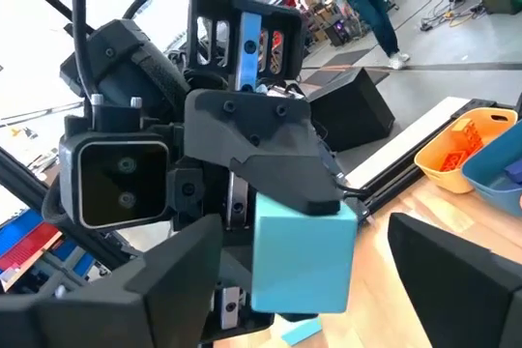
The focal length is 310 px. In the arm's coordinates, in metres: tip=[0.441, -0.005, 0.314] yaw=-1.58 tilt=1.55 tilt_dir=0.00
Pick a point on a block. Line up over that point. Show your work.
Block: pixel (301, 253)
Going straight down, the gripper lands at: (311, 224)
Error right in the image ≈ -0.009 m
Error up in the image ≈ -0.003 m
Image right, in the arm's axes = (cos(yaw), sin(yaw)) = (cos(-1.58), sin(-1.58)) = (-0.009, -1.000)
Image up, in the arm's axes = (-sin(yaw), cos(yaw)) = (1.000, -0.009)
Move = error right × image right + error up × image up = -0.009 × (-0.009, -1.000) + (-0.003) × (1.000, -0.009) = (-0.003, 0.009) m
New position = tip + move = (0.441, -0.005) + (-0.003, 0.009) = (0.438, 0.004) m
Distance to move = √((-0.003)² + 0.009²) = 0.009 m
Lined up to begin with (within 0.02 m)? 0.009 < 0.02, so yes
